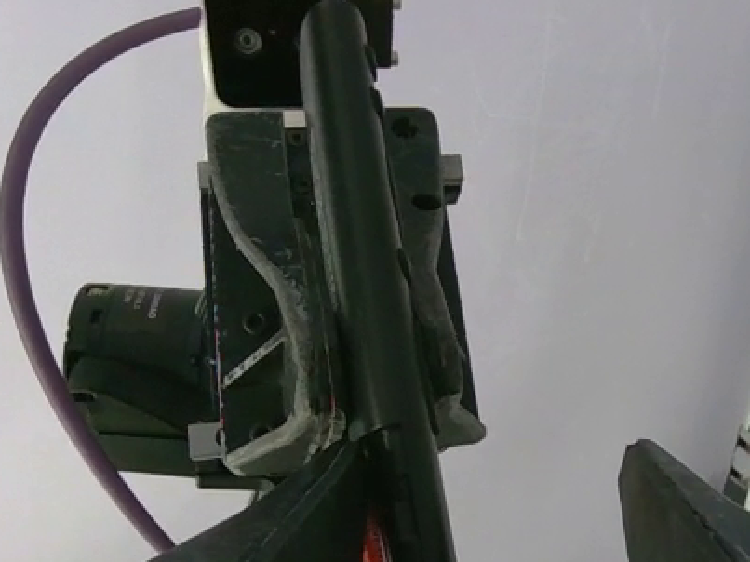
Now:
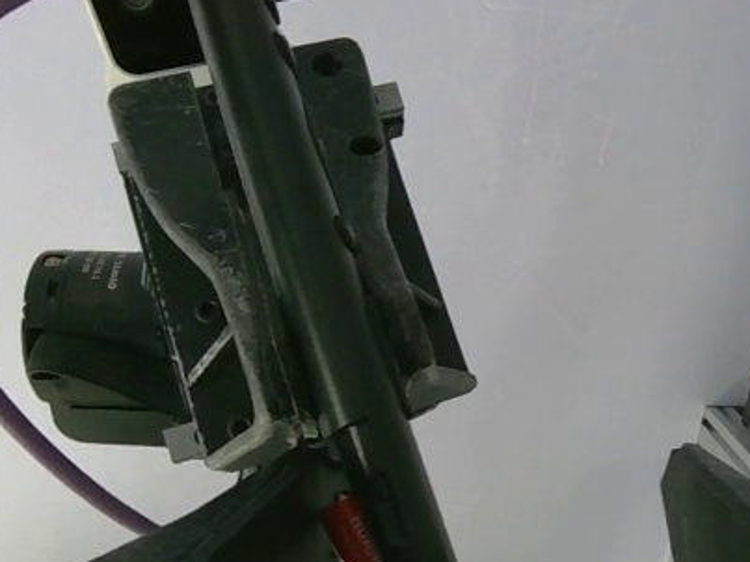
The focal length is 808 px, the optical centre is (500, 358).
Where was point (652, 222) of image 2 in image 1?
[634, 318]
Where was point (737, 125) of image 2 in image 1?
[714, 232]
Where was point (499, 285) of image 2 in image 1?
[487, 372]
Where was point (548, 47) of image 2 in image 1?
[542, 153]
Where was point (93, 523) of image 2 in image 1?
out of view
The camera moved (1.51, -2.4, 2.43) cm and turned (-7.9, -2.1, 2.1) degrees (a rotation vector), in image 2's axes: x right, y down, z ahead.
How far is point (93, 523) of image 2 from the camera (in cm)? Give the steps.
Same point in image 1: out of view, so can't triangulate
Depth ≈ 73.4 cm
